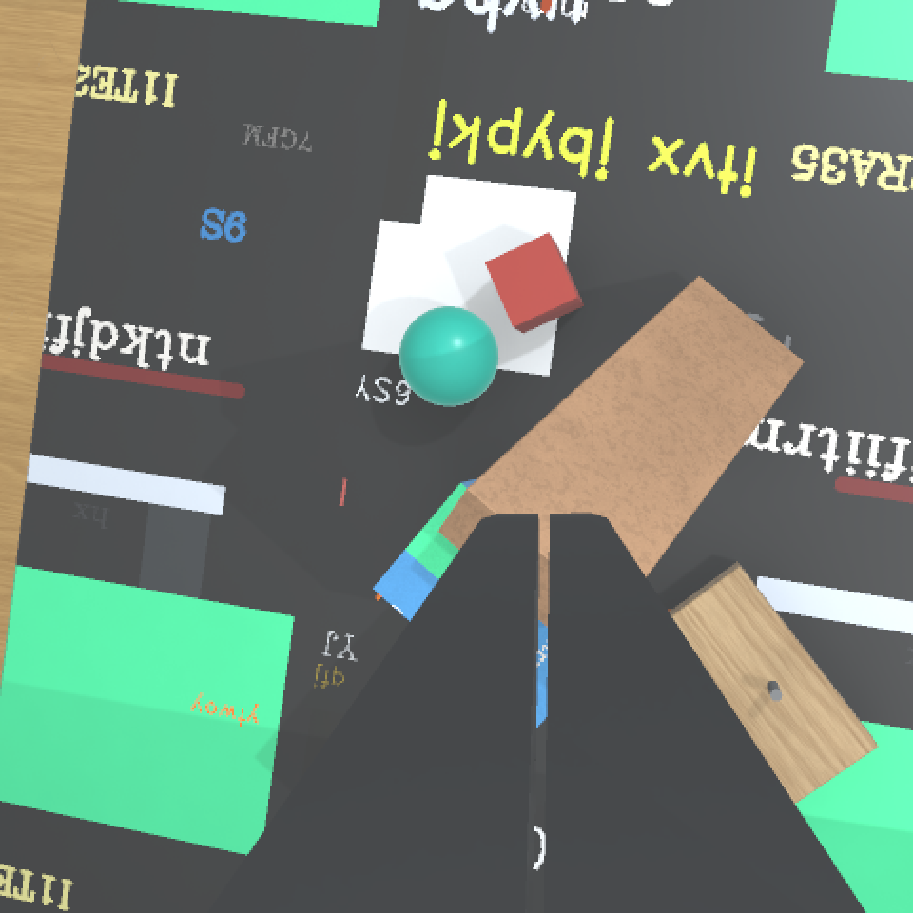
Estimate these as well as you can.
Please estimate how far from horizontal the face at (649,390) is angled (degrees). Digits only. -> 54
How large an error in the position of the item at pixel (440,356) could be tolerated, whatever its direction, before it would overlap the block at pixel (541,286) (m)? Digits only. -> 0.010
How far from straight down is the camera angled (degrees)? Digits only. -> 12
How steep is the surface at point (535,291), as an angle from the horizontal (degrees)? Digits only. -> 0
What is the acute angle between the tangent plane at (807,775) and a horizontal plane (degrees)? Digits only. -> 0
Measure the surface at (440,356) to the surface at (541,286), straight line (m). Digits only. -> 0.051
